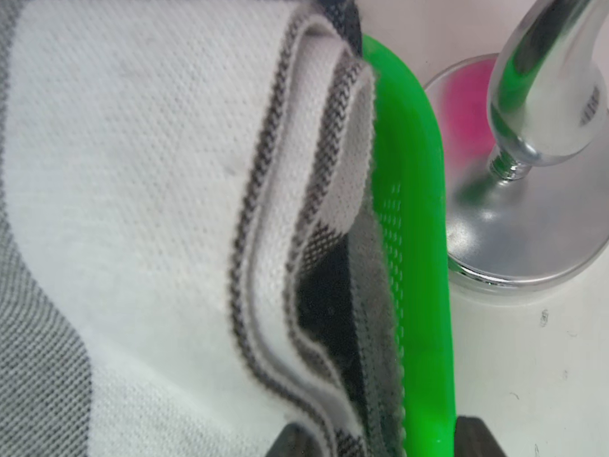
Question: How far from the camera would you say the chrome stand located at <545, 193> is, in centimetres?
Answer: 22.3 cm.

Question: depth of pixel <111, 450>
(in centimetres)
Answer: 11.9 cm.

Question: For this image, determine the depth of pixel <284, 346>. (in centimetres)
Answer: 8.1 cm.

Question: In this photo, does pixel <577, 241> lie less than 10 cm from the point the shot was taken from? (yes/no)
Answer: No.

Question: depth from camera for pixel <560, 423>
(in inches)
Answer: 8.4 in.

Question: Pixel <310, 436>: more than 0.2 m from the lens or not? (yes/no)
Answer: No.

